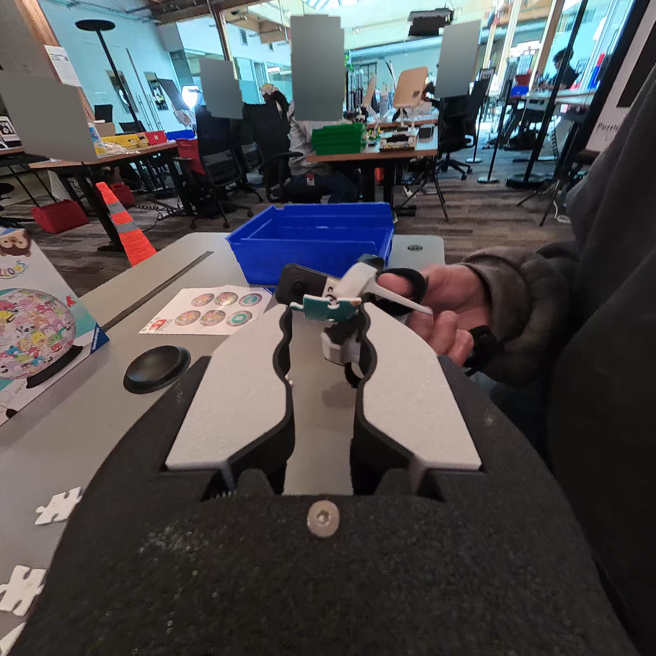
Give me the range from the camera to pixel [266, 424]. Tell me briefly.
Close to 7.0 centimetres.
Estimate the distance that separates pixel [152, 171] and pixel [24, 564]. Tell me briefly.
Estimated: 588.2 centimetres.
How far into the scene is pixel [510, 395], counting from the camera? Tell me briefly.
33.1 centimetres.
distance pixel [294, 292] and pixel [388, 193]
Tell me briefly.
I'd say 256.0 centimetres.
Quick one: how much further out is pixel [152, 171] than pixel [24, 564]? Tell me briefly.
Something like 439.4 centimetres.
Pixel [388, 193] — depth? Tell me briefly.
I'd estimate 248.0 centimetres.
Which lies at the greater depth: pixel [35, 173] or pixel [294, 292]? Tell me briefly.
Probably pixel [35, 173].
